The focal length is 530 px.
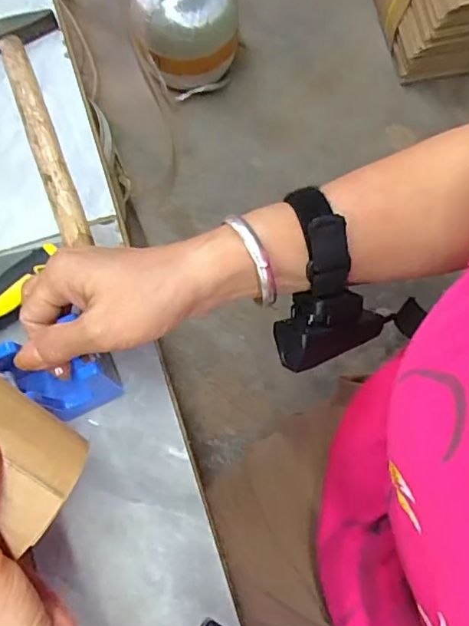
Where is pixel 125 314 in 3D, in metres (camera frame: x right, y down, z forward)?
(-0.061, 0.001, 0.294)

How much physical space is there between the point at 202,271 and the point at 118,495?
7.30 inches

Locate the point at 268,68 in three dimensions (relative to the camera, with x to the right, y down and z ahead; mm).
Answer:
(83, -599, 1340)

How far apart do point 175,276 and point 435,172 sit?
6.62 inches

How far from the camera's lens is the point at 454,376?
0.215 metres

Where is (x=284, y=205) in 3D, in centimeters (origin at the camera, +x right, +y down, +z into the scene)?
(3.0, -6.4, 32.5)

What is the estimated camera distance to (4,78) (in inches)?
18.77

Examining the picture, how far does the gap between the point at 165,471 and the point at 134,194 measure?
92.4 cm

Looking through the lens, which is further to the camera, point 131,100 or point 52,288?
point 131,100

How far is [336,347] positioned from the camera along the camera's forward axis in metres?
0.344

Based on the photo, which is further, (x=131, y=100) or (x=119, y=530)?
(x=131, y=100)

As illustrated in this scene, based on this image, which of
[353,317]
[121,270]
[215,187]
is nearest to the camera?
[121,270]

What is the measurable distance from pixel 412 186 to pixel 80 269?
20.1cm

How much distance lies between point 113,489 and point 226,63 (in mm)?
1133

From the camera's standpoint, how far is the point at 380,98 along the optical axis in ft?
4.302

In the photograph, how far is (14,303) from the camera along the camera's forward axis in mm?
385

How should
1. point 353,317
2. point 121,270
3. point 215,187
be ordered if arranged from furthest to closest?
point 215,187 > point 353,317 > point 121,270

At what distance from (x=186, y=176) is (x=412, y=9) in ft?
2.015

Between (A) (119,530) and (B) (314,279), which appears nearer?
(B) (314,279)

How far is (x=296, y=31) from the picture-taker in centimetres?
136.7

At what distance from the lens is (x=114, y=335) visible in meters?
0.294

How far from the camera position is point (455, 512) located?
20.3 cm

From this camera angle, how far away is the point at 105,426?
1.290 feet
